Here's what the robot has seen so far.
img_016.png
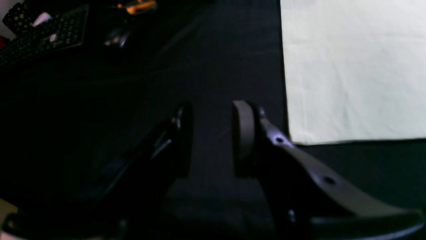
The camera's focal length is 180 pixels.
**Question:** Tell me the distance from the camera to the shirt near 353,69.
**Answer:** About 0.210 m.

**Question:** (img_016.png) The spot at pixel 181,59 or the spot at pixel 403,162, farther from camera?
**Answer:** Farther: the spot at pixel 181,59

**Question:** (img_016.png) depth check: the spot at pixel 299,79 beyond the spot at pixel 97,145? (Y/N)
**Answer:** N

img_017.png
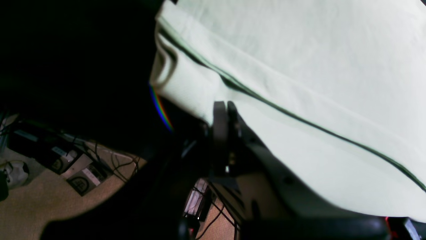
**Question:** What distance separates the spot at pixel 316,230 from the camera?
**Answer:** Somewhere near 0.040 m.

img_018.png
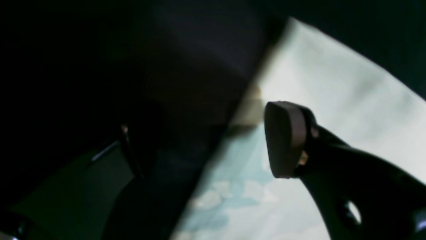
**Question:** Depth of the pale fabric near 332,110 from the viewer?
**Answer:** 0.132 m or so.

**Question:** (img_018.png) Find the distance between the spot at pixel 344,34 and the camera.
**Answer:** 0.125 m or so.

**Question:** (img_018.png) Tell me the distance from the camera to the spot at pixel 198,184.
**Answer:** Close to 0.139 m.

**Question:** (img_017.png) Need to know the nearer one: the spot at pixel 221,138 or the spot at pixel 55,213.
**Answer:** The spot at pixel 221,138 is nearer the lens.

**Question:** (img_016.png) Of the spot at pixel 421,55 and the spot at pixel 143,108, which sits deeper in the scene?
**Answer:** That's the spot at pixel 143,108.

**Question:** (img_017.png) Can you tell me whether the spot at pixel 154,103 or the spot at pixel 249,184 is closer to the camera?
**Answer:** The spot at pixel 249,184 is closer.

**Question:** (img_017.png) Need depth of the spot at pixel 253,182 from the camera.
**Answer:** Around 0.076 m.

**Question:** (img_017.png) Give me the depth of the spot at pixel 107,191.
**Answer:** Somewhere near 0.748 m.

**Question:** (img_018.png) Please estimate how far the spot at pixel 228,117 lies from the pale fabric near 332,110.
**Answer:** That's roughly 0.077 m.

